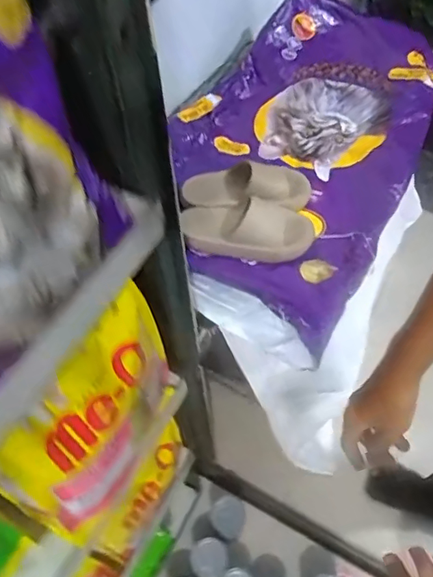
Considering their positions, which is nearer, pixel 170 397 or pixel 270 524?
pixel 170 397

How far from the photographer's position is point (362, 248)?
86.8 centimetres

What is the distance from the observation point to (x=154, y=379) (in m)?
0.546

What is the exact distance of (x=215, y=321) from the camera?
2.800 ft

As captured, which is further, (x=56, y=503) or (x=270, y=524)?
(x=270, y=524)

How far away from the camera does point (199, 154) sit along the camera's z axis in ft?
3.366

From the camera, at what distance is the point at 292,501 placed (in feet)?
3.724

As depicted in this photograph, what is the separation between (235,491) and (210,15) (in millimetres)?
1497

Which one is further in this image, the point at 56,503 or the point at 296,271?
the point at 296,271

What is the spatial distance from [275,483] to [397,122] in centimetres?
86.9

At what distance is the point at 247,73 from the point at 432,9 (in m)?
1.309

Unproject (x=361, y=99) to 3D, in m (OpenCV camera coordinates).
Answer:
(0.333, -0.433, 1.118)

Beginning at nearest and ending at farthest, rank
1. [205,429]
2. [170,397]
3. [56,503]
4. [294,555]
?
[56,503], [170,397], [205,429], [294,555]

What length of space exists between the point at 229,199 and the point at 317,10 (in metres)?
0.629

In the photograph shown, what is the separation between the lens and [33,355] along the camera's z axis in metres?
0.274

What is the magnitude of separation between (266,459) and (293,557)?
22.5 centimetres

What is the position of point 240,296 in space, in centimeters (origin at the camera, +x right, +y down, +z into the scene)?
(4.3, 1.4, 85.2)

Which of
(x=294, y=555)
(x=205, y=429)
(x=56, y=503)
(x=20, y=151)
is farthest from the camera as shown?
(x=294, y=555)

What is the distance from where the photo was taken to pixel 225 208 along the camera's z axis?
0.927 m

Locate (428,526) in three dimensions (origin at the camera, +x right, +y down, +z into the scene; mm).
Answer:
(467, 525, 1063)

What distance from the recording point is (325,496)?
1.136 meters

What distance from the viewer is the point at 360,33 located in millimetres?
1208

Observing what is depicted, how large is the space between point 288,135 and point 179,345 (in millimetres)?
614
